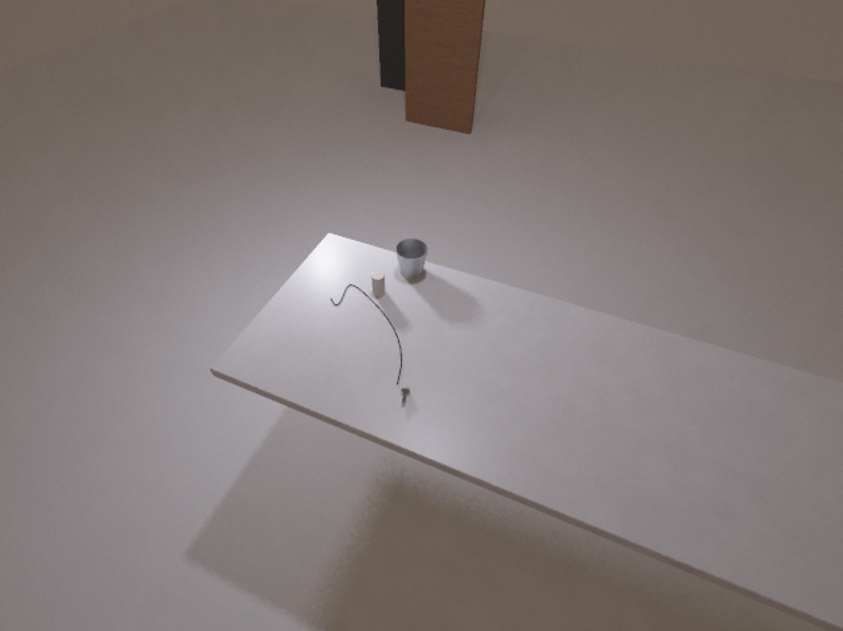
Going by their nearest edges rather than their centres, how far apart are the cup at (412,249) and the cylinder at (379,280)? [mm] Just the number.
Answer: 58
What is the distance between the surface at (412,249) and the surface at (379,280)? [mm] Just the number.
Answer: 149
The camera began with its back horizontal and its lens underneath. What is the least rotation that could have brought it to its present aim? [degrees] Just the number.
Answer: 41
